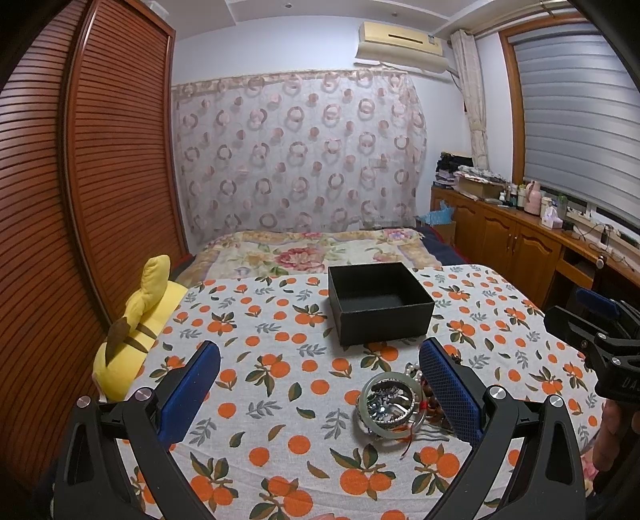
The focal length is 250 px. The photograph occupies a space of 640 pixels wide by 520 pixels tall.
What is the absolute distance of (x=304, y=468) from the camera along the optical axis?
17.0 cm

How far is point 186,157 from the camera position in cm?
184.4

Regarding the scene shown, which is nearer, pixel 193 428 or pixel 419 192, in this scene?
pixel 193 428

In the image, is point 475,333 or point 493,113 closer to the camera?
point 475,333

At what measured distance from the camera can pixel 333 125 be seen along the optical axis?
74.31 inches

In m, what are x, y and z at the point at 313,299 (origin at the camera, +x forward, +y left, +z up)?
(0.419, 0.011, -0.046)

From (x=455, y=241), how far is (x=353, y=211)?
3.226ft

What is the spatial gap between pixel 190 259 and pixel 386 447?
1.312m

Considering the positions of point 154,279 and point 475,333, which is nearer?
point 475,333

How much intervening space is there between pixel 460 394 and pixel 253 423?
21.7 centimetres

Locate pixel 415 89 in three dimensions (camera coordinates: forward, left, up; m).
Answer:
(1.736, -0.907, 1.736)

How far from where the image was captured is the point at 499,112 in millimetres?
1388

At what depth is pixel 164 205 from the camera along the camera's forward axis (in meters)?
1.036

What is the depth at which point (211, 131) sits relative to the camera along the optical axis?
5.830 ft

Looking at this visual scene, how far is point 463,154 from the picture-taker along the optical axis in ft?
6.436

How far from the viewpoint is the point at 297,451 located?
18.6 centimetres

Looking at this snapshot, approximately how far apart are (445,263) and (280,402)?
1.156 m

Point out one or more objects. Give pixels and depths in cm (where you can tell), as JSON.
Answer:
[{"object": "yellow plush toy", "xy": [132, 335], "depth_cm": 43.2}, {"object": "pale jade bangle", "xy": [389, 404]}, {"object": "slatted wooden wardrobe", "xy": [79, 180]}]
